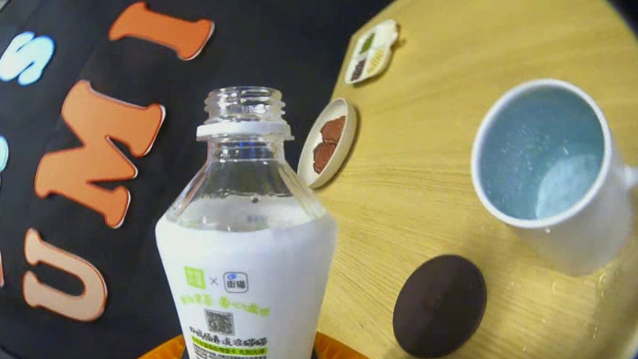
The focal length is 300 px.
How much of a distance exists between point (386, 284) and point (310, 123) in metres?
0.571

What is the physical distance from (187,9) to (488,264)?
903 mm

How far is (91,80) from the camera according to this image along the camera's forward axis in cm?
57.1

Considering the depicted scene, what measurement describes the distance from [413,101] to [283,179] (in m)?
0.341

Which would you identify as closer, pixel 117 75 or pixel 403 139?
pixel 403 139

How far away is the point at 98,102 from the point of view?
57.8cm

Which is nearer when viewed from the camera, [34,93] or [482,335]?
[482,335]

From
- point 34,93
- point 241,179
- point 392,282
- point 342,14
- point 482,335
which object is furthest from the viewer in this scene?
point 342,14

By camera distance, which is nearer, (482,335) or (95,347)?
(482,335)

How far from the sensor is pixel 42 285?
19.86 inches

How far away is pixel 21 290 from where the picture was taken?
0.474 metres

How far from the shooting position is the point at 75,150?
0.556m

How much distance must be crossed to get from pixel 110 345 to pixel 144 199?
0.509m

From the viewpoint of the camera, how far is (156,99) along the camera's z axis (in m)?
0.632

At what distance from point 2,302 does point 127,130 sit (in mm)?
749

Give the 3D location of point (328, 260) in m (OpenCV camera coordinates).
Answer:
(0.004, 0.029, 0.091)

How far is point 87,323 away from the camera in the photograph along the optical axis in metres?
0.545

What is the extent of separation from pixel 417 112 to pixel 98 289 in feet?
2.684

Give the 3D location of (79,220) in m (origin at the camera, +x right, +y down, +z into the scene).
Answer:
(-0.575, 0.105, 0.559)

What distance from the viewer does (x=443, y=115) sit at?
31.2 centimetres

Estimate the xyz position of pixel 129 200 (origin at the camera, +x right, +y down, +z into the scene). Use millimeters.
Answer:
(-441, 49, 605)

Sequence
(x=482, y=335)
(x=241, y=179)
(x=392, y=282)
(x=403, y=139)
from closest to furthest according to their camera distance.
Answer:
(x=241, y=179)
(x=482, y=335)
(x=392, y=282)
(x=403, y=139)

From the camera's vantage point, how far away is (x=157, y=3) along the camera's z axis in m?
0.629
